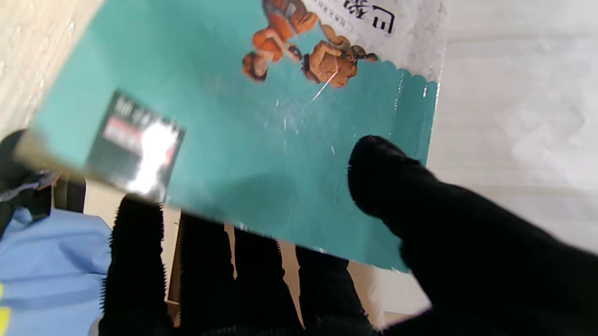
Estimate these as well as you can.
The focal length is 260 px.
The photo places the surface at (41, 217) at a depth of 7.7 in.
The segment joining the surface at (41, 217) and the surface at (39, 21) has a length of 7.0 in.
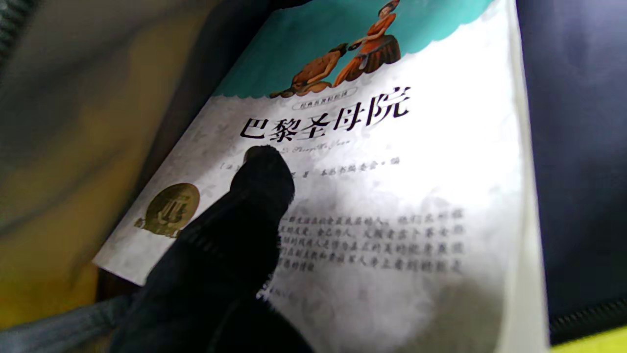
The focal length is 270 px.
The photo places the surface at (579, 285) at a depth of 4.4 in.
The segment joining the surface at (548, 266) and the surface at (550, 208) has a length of 1.0 in.
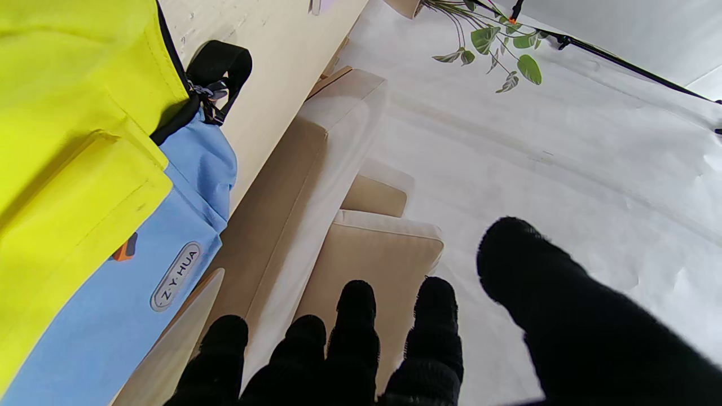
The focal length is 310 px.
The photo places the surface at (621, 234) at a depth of 25.8 in.
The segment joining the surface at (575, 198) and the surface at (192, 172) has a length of 30.6 in.
